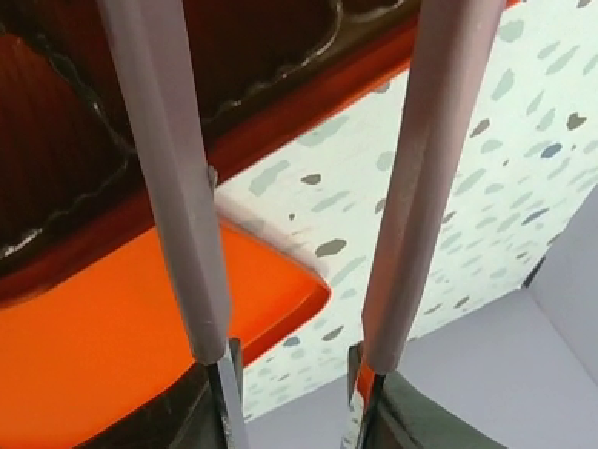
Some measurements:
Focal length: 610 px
Question: Quick one: depth of the spot at pixel (500, 77)?
Answer: 9.6 in

Question: farther from camera: the spot at pixel (245, 28) or the spot at pixel (441, 422)?
Answer: The spot at pixel (245, 28)

Question: depth of the spot at pixel (501, 149) relative to the spot at pixel (383, 425), how much more
Answer: 8.4 in

